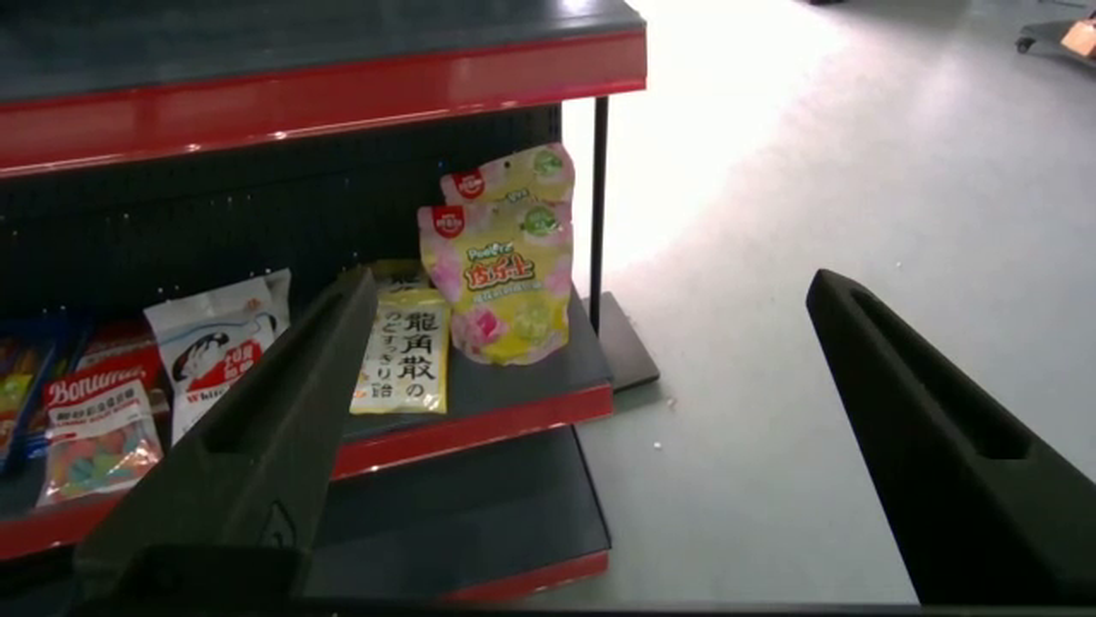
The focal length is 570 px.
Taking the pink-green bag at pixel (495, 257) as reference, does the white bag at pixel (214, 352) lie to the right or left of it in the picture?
left

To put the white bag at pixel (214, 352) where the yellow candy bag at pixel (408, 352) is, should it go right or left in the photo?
right

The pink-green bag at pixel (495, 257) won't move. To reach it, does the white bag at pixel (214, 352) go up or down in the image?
up

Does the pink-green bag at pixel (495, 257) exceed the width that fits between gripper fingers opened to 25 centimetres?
no

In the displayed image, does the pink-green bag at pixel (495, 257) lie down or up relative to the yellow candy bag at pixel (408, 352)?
up

